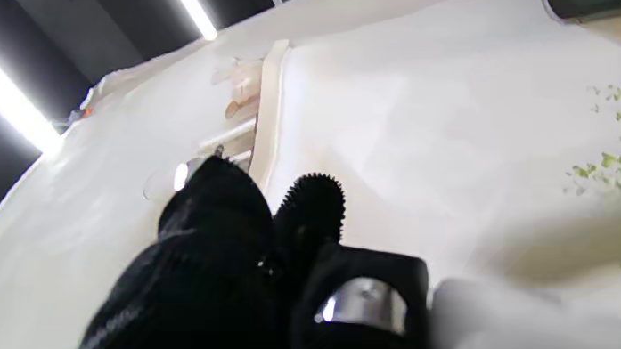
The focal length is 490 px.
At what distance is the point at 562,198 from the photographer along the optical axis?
401 mm

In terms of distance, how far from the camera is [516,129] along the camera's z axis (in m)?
0.478

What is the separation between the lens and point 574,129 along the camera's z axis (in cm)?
45.5

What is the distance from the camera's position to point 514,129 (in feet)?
1.572

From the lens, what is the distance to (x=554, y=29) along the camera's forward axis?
1.958ft

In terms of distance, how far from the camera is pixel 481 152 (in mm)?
470

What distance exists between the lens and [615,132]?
438 millimetres

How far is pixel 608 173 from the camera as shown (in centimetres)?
40.6
